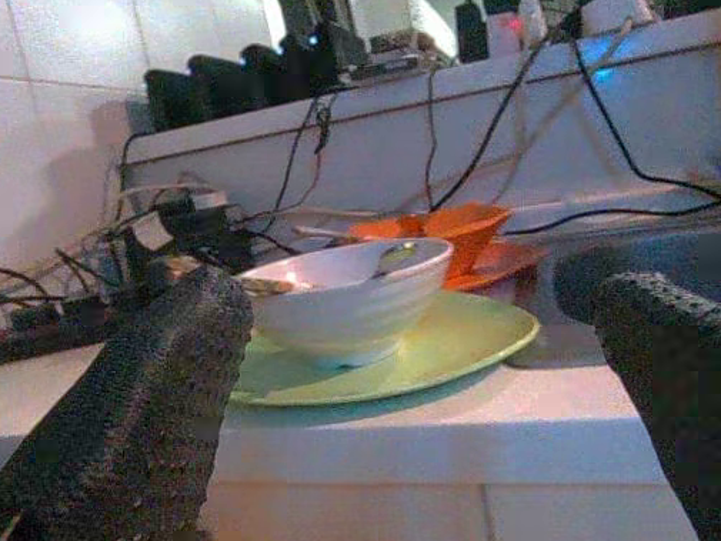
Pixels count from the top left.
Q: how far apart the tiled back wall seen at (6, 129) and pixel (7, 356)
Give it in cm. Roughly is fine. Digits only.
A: 34
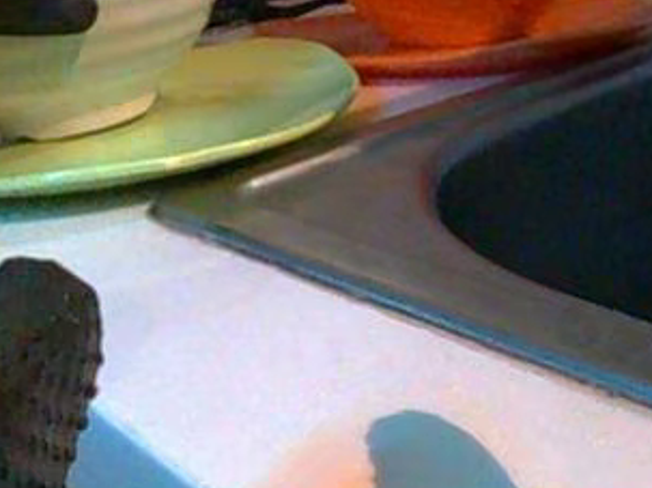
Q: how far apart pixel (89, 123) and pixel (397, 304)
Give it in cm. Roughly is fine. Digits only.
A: 18
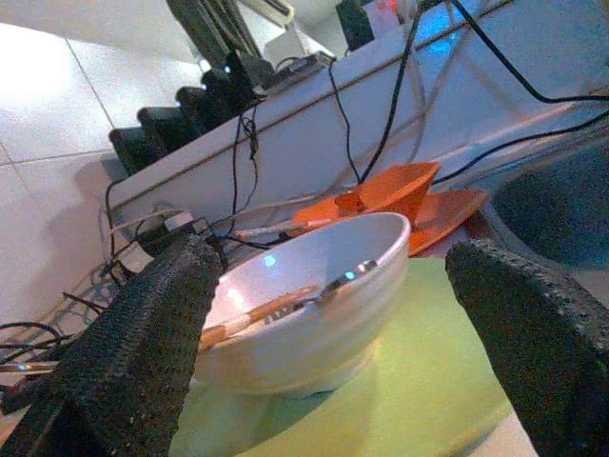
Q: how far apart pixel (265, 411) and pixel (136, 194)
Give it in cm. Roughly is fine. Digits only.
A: 65
